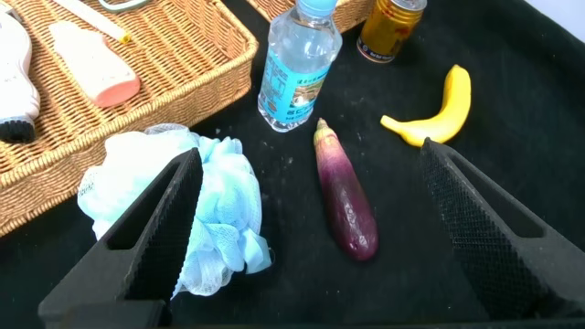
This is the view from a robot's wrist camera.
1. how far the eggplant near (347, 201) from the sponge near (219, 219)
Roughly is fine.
approx 5 in
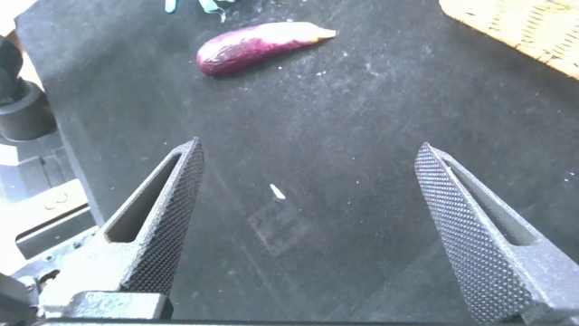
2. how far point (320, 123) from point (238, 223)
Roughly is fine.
approx 5 in
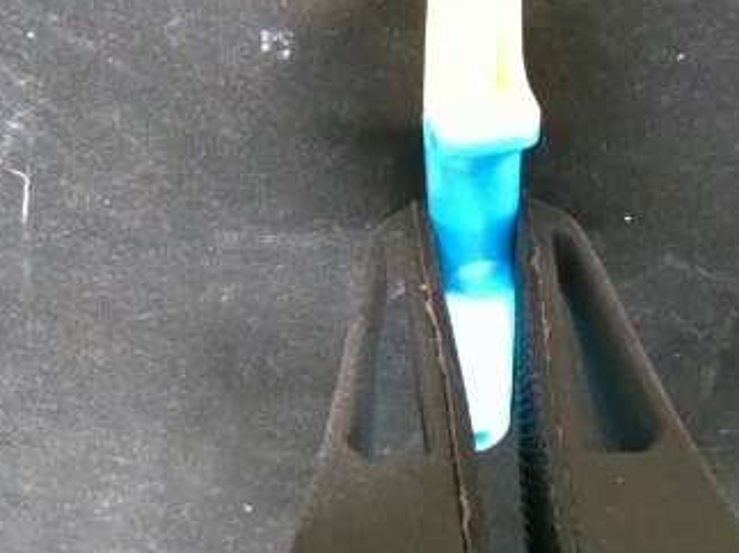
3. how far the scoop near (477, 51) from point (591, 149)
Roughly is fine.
approx 1 in
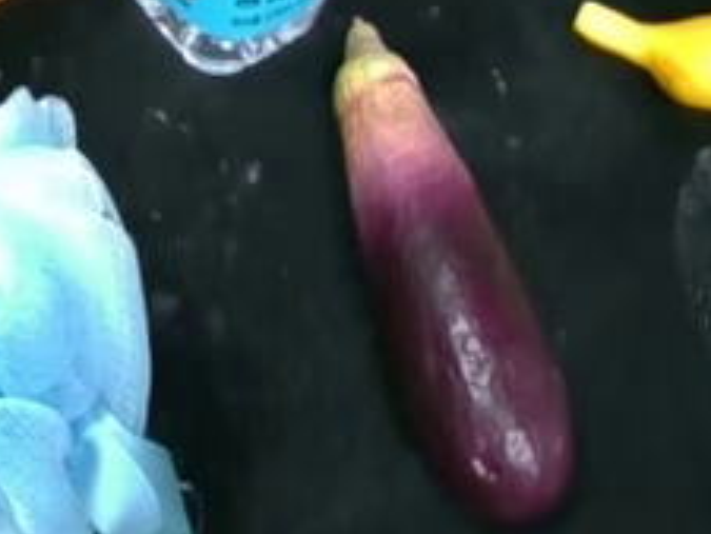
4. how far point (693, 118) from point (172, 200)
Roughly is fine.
approx 8 in
